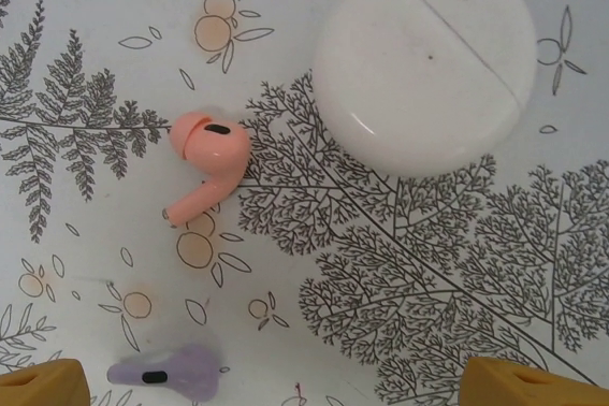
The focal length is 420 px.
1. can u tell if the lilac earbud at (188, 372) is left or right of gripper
left
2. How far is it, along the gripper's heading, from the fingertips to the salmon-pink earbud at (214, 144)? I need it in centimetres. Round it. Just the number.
3
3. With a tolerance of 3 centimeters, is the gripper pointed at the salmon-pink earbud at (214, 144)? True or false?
false
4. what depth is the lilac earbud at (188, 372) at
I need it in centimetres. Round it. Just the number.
12
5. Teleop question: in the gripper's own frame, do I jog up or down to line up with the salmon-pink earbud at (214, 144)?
up
